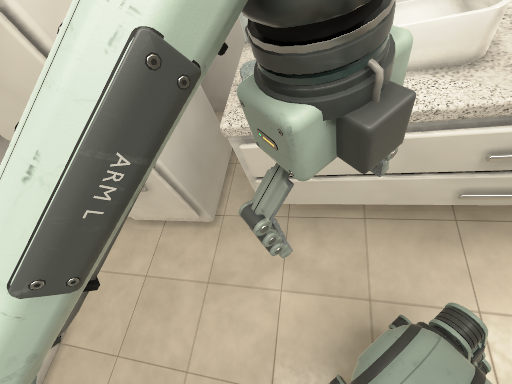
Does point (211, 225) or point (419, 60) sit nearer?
point (419, 60)

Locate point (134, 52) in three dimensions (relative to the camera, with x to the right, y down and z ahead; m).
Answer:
(-0.030, -0.034, 0.064)

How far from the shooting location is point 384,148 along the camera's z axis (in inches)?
5.26

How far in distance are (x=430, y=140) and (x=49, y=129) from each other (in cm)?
74.6

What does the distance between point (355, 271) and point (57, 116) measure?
133.6cm

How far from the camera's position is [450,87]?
0.588 metres

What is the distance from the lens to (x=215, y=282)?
138.5cm

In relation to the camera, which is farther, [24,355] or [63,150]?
[24,355]

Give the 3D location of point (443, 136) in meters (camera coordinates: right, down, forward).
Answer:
(0.443, -0.131, 0.616)

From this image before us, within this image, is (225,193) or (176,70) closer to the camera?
(176,70)

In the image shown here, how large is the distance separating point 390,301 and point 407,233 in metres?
0.338

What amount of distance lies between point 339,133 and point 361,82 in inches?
1.05

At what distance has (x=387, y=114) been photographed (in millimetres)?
116

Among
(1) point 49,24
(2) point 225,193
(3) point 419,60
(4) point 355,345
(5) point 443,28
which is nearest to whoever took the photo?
(5) point 443,28

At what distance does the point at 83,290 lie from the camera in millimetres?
110

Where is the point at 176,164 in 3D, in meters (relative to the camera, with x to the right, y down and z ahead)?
(-0.372, -0.129, 1.219)

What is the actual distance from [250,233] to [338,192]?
2.328 feet

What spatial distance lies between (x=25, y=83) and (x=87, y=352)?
132.4cm

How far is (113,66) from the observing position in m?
0.065

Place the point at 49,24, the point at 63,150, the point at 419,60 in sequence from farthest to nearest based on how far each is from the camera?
the point at 49,24, the point at 419,60, the point at 63,150

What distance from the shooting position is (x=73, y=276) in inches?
3.43

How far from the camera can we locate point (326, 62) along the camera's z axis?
0.103 meters

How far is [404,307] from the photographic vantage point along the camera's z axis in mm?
1107
